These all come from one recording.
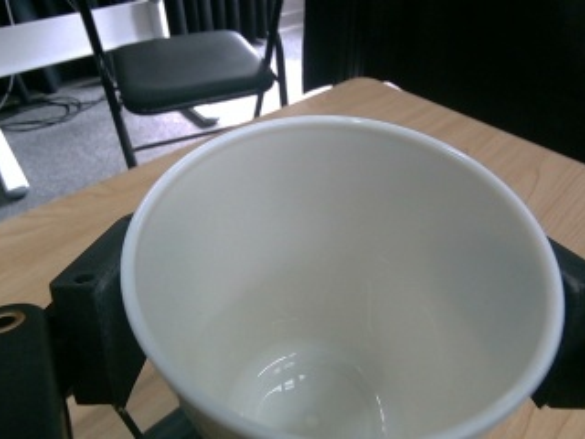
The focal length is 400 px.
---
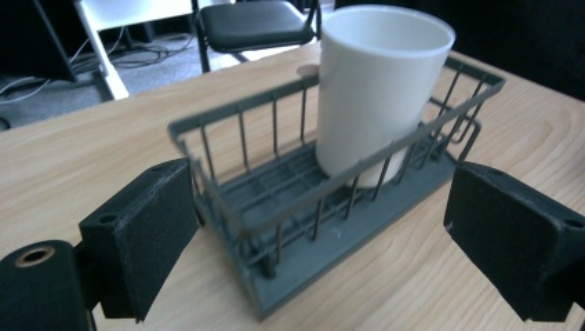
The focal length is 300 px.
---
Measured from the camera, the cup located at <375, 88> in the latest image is 15.9 cm away.
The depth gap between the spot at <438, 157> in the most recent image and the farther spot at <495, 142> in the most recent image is 5.3 cm.
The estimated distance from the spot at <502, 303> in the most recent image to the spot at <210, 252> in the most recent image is 21.6 cm.
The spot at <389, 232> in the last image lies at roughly 25.1 cm from the camera.
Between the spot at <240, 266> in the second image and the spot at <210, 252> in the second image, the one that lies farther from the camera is the spot at <210, 252> in the second image.
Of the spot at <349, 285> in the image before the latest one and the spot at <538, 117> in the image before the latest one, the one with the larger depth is the spot at <538, 117> in the image before the latest one.
